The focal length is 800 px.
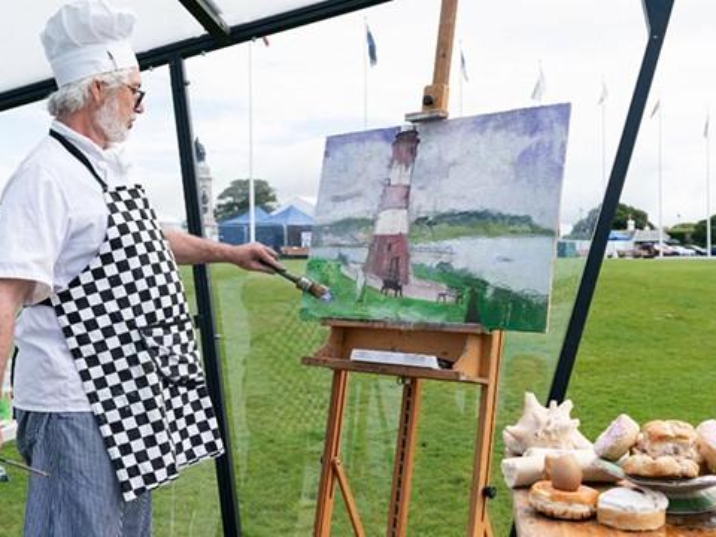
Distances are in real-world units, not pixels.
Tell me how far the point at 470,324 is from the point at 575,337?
0.69 metres

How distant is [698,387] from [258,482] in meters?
4.58

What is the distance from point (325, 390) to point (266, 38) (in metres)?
1.36

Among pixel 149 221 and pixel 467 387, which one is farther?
pixel 467 387

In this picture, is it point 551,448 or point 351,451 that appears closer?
point 551,448

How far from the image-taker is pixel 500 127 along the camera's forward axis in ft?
6.80

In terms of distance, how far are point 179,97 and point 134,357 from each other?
161 cm

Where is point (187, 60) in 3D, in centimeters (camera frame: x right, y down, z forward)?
(-62, -76, 290)

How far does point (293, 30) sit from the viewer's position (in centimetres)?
283

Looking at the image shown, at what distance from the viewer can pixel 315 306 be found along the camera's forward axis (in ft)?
7.44

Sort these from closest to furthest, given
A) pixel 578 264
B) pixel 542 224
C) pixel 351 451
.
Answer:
pixel 542 224, pixel 578 264, pixel 351 451

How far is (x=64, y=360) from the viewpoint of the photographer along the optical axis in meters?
1.44

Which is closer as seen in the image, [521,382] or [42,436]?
[42,436]

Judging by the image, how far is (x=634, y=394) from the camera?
20.4 ft

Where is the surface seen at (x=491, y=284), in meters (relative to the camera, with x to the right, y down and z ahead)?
(0.33, 0.04, 2.00)

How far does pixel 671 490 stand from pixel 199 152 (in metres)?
2.31

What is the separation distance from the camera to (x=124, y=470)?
1.49 meters

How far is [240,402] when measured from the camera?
317cm

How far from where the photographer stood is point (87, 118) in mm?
1502

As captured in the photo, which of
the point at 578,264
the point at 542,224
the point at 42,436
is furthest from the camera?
the point at 578,264

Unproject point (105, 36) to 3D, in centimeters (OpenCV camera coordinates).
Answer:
(-48, -44, 152)

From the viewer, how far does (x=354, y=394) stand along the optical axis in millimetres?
3068

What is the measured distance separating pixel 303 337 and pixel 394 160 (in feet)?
3.71
